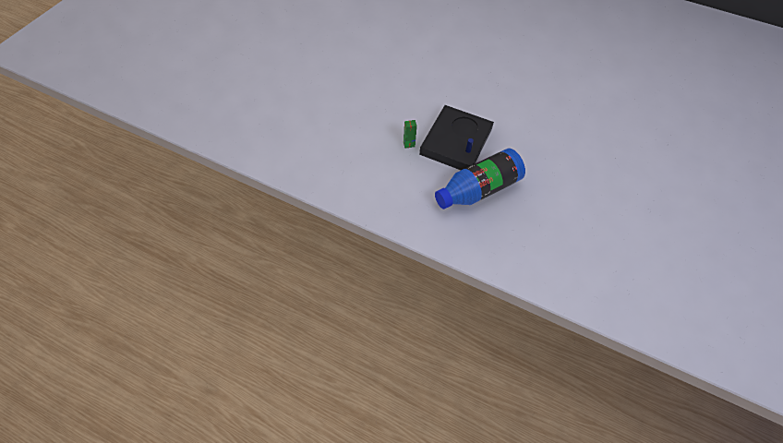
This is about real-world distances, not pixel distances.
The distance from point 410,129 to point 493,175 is 156 mm.
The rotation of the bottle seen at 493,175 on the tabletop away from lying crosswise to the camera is 30°.
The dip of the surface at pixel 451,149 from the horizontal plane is 0°.
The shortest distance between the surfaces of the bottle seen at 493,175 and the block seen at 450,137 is 7 mm.
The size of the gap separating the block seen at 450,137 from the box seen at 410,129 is 13 mm.
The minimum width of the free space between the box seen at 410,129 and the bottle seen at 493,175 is 100 mm.
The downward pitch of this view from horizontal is 58°.
